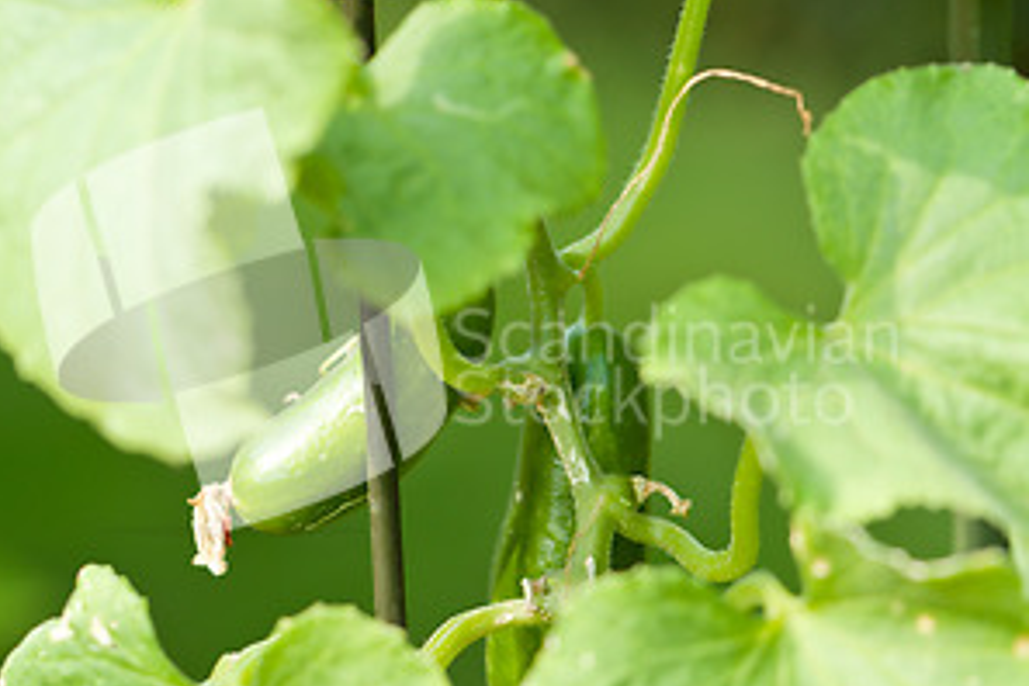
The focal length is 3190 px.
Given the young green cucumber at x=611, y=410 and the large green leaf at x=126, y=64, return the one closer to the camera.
large green leaf
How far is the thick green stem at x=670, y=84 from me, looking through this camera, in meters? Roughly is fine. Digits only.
0.61
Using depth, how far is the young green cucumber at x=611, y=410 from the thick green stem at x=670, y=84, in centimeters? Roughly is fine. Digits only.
7
